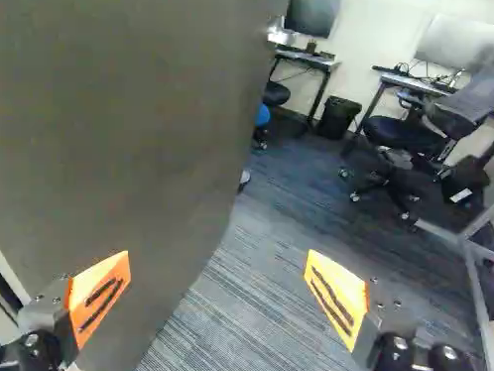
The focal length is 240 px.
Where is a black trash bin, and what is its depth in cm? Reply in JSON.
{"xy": [338, 116], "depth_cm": 262.3}
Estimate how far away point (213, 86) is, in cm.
49.5
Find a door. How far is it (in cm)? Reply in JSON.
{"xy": [115, 105], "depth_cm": 28.7}
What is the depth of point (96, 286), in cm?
14.3
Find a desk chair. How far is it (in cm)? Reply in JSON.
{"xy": [406, 133], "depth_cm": 160.0}
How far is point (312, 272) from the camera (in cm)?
17.1
